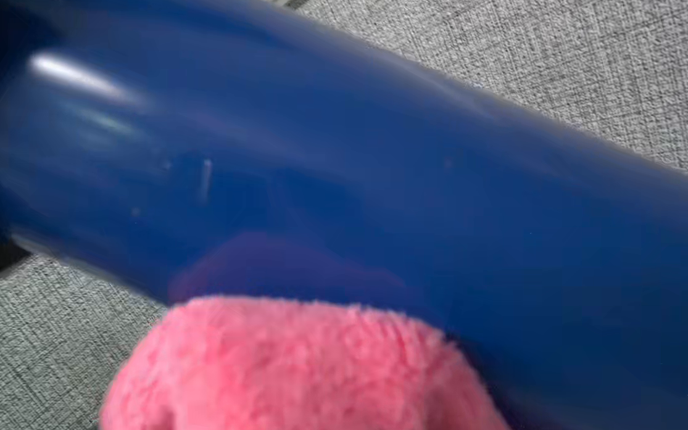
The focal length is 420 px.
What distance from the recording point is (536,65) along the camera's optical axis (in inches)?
23.34

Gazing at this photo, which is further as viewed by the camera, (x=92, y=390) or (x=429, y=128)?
(x=92, y=390)

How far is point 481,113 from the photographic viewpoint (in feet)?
0.241

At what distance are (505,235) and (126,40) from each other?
65mm

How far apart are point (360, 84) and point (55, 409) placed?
2.567ft

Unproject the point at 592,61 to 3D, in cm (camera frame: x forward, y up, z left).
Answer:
(54.6, 18.0, -30.9)

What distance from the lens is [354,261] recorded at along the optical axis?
6.4 centimetres

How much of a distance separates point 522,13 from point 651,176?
1.905 ft

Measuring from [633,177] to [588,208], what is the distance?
0.014m

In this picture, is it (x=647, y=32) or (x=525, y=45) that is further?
(x=525, y=45)

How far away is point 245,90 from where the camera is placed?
0.064 meters

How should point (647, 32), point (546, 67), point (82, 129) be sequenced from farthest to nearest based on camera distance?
1. point (546, 67)
2. point (647, 32)
3. point (82, 129)

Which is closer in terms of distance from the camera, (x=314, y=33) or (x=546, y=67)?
(x=314, y=33)

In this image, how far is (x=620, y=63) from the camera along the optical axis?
1.731 feet

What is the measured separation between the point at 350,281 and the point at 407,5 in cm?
70.1

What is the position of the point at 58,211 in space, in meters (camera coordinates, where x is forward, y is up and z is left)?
(0.065, 0.001, 0.048)

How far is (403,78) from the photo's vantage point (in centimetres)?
7.3

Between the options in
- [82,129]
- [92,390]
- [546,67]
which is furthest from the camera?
[92,390]

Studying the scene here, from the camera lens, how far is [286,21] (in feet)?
0.244

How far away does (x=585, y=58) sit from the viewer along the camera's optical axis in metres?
0.548

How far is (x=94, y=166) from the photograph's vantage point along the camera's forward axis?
62 millimetres

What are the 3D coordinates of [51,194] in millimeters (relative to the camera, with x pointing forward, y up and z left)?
(64, 3, 48)

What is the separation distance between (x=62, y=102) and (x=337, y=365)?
56 millimetres
